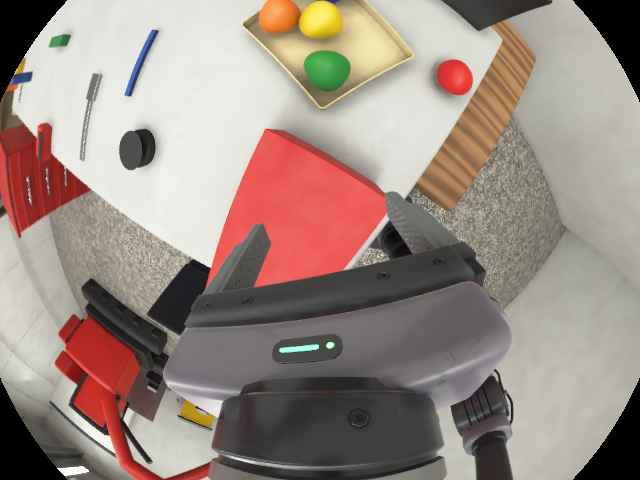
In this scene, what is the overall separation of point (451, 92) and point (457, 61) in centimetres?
6.8

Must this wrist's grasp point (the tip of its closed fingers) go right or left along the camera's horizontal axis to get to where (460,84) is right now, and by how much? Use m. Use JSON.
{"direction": "right", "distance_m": 0.251}

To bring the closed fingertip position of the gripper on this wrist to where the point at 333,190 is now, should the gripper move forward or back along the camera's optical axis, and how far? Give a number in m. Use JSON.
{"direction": "forward", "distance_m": 0.114}

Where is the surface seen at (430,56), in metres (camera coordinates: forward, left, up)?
(0.273, -0.229, 0.381)

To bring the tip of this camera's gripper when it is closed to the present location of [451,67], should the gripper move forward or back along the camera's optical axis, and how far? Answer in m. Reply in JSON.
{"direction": "forward", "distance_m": 0.051}

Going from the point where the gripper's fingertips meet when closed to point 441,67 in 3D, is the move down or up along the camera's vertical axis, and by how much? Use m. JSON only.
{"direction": "up", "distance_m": 0.310}

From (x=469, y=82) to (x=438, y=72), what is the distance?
0.064m

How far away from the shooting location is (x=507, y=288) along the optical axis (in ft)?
5.998

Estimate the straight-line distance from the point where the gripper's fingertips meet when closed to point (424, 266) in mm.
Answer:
127

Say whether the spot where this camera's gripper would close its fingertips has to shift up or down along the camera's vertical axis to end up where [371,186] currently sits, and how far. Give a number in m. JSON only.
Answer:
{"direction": "up", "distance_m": 0.065}

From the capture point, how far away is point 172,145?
373 millimetres

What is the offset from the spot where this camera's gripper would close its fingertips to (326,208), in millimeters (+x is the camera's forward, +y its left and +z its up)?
(127, -5, 29)

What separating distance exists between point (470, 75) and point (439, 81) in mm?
67

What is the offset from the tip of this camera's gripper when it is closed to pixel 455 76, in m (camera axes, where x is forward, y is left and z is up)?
(0.055, -0.240, 0.276)

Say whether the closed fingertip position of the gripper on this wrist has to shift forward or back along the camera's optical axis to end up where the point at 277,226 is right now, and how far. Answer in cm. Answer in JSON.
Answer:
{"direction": "forward", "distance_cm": 14.3}

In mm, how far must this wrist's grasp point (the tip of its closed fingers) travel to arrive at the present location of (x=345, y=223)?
143

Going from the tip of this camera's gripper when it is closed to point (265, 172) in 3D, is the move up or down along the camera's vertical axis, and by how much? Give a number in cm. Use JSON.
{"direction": "up", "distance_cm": 8.0}

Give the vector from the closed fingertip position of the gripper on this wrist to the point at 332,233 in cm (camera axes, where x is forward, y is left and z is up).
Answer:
(14.7, -1.5, -0.8)

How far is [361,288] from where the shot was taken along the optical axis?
65 millimetres

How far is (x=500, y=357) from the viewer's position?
33 mm
